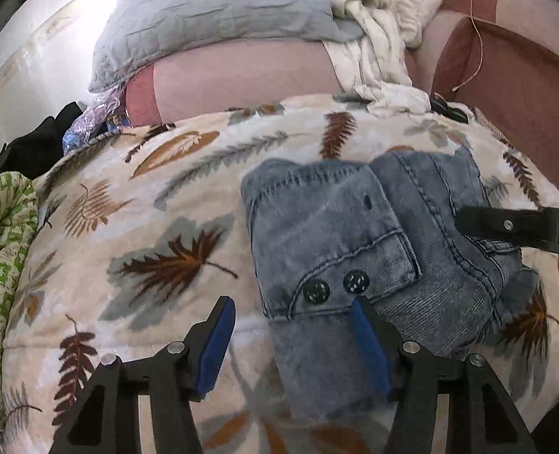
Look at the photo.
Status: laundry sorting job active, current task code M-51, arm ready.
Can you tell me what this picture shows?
A crumpled blue-grey garment with dark buttons lies on a leaf-patterned cloth, with your dark gripper fingers reaching in and other fabrics piled around the edges.
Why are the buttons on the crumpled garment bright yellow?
They aren't yellow; the buttons are dark.
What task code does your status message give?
The current task code is M-51.
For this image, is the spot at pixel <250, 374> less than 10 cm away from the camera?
no
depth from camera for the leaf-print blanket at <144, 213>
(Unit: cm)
27.7
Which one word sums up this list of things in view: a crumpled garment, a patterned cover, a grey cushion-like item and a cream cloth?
Textiles
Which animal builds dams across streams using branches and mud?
Beavers build dams across streams using branches and mud.
